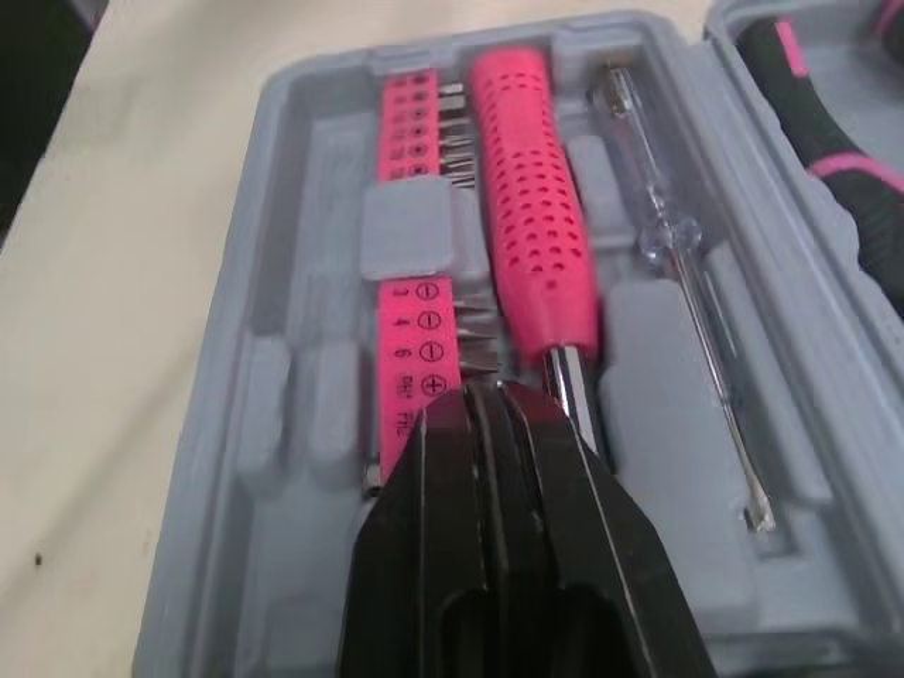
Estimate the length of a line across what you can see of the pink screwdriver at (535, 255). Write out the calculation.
Real size ≈ 2.1 cm
Edges: (494, 261), (589, 248)
Apparent size = √((589 - 494)² + (261 - 248)²) = 96 px
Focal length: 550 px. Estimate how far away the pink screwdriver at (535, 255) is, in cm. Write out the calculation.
Distance = focal length · real size / apparent size = 550 · 2.1 / 96 = 12.0 cm
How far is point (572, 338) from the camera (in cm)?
10.7
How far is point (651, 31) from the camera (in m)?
0.149
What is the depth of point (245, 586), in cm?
9.6
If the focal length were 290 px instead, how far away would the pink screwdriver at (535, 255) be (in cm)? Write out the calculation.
Distance = focal length · real size / apparent size = 290 · 2.1 / 96 = 6.3 cm
